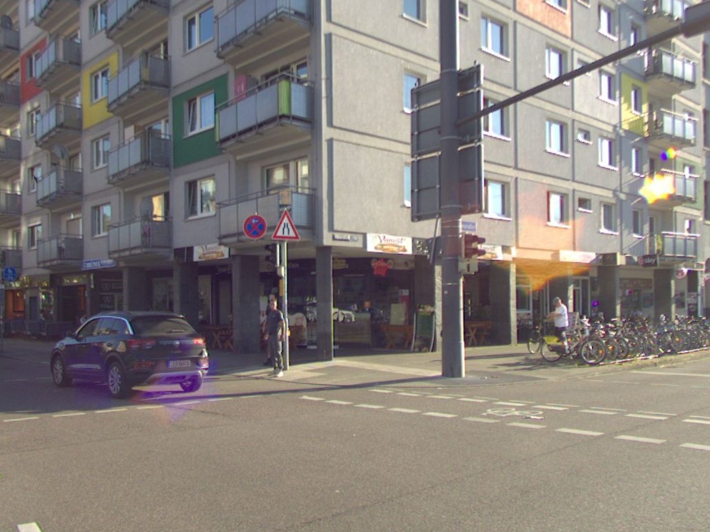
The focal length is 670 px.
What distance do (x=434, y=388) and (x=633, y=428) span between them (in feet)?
17.8

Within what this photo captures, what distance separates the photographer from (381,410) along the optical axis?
35.4 feet

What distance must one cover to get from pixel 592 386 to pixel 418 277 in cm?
855

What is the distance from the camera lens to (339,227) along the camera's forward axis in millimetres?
18571

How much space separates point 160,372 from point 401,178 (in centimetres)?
1140

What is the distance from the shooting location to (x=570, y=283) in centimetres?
2840

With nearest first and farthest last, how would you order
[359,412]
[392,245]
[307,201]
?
[359,412] → [307,201] → [392,245]

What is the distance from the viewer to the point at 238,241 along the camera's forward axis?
19.4 m

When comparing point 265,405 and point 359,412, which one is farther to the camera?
point 265,405

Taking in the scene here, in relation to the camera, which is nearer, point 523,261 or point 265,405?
point 265,405

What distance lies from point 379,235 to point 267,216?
3440 mm

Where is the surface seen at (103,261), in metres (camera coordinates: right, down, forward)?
(-10.40, -0.20, 26.86)

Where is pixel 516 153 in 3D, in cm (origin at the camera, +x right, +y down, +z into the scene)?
(573, -394, 2540)

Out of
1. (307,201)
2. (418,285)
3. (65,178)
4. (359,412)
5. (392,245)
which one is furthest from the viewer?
(65,178)

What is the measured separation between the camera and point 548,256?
26.9 meters

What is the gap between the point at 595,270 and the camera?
33.5m

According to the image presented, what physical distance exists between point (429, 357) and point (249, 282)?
605cm

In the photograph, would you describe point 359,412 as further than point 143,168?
No

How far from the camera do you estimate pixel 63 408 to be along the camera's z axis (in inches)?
420

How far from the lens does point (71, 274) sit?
95.7 ft

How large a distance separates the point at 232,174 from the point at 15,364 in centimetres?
949

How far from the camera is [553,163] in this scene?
27.4 meters

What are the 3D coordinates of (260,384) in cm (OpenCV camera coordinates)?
(-220, 267, 1539)
